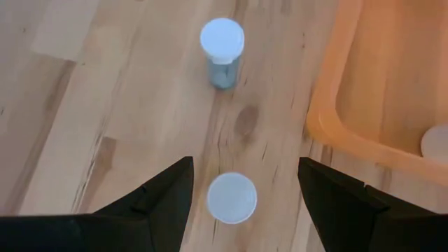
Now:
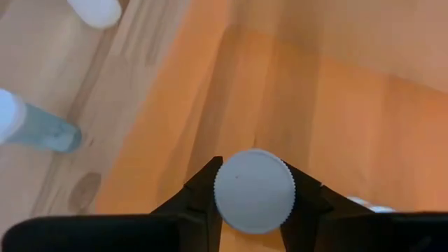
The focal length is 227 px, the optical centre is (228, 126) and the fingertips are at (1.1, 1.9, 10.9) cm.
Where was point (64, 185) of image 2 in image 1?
[228, 116]
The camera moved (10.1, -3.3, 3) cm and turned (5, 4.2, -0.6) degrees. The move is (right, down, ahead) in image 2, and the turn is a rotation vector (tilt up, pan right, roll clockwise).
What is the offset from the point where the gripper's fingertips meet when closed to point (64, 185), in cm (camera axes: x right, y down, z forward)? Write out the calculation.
In image 1: (228, 116)
Lens distortion: small
Corrected for the turn = (228, 116) rotated by (-5, -4.2, 0.6) degrees = (211, 136)
Parallax in x = 211 - 64 = 147 px
Pixels from centre = 211 - 228 = -17 px
Depth = (focal length * move right - pixels from centre * move ahead) / parallax = (227 * 10.1 - (-17) * 3) / 147 = (2292.7 - (-51)) / 147 = 2343.7 / 147 = 15.9 cm
Right of the camera: about -11.7 cm
Down from the camera: about 4.2 cm
From the fingertips = (right, down, depth) - fingertips = (-11.7, 4.2, 15.9) - (1.1, 1.9, 10.9) = (-12.8, 2.3, 5.0) cm
Between the fingers? no
